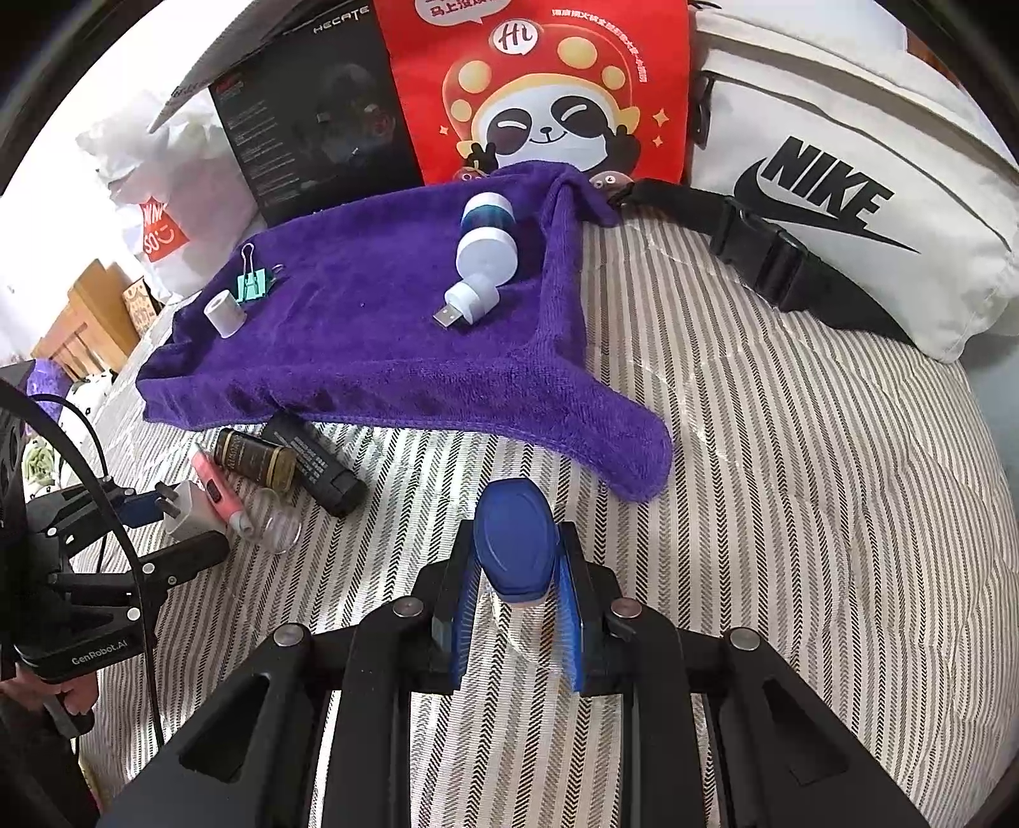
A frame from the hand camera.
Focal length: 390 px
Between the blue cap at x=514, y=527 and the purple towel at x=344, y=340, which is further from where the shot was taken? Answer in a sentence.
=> The purple towel is the more distant one.
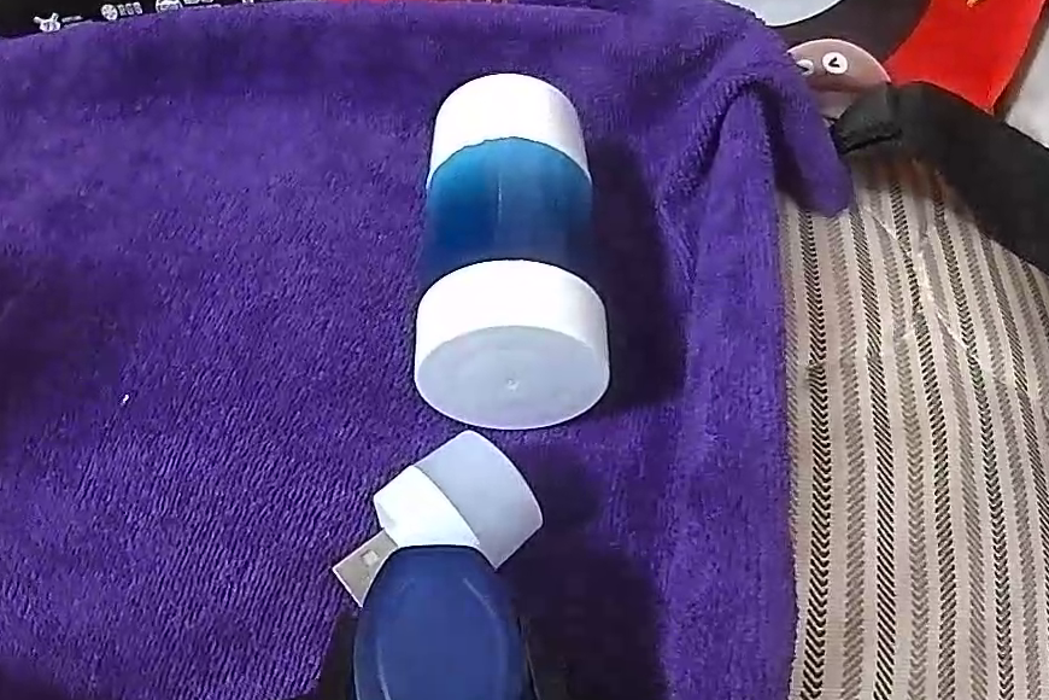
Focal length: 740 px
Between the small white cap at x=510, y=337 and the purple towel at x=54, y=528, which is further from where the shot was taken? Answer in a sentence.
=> The purple towel is the more distant one.
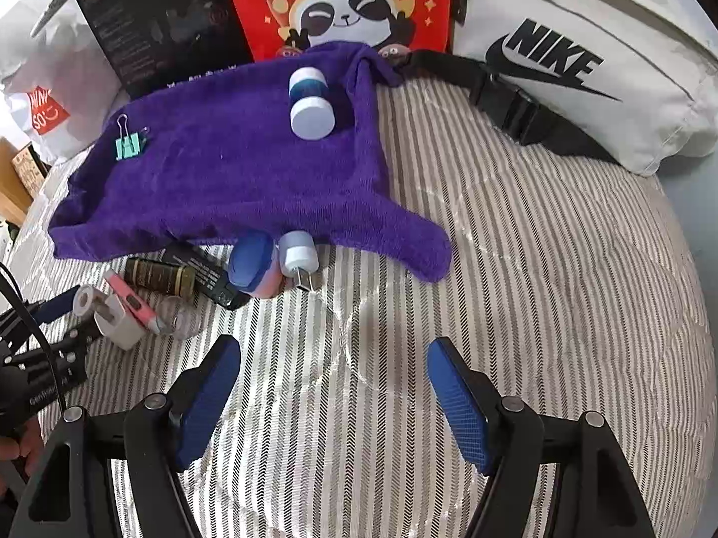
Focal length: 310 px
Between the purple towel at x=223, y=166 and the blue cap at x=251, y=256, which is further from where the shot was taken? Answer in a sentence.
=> The purple towel is the more distant one.
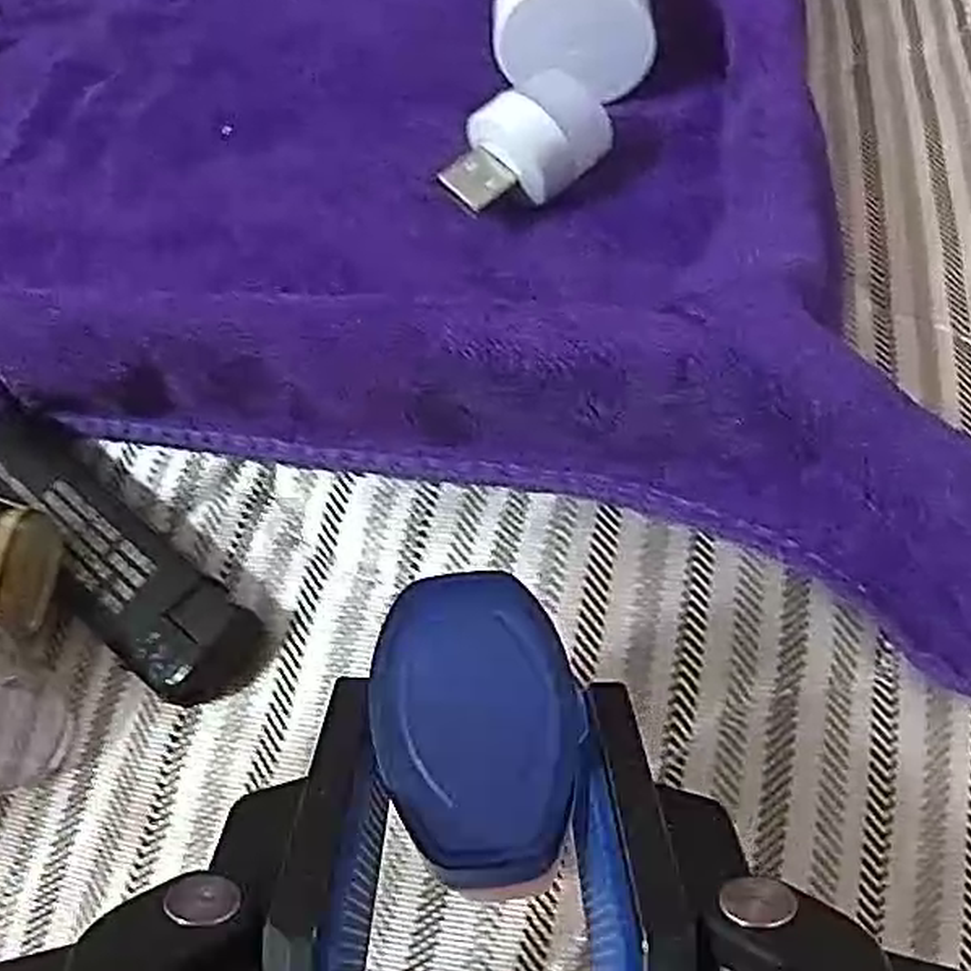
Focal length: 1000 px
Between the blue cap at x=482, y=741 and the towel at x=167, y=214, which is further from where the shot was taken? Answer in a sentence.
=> The towel is the more distant one.
